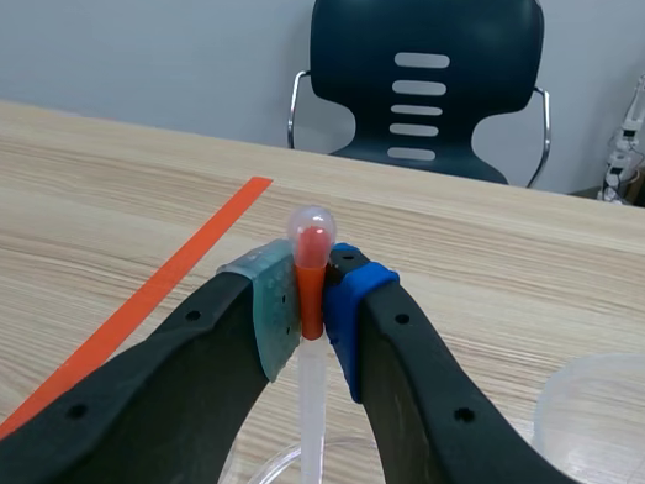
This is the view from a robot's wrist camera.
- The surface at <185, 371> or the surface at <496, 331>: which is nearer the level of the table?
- The surface at <496, 331>.
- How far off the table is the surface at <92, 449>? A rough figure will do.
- 0.15 metres.
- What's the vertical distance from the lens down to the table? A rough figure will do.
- 0.21 metres.
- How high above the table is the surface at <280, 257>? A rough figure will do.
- 0.14 metres.
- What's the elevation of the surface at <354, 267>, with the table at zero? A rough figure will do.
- 0.14 metres.
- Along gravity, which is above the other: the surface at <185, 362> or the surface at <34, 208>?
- The surface at <185, 362>.
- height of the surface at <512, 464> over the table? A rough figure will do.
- 0.15 metres.
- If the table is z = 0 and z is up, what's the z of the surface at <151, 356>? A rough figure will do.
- 0.15 metres.
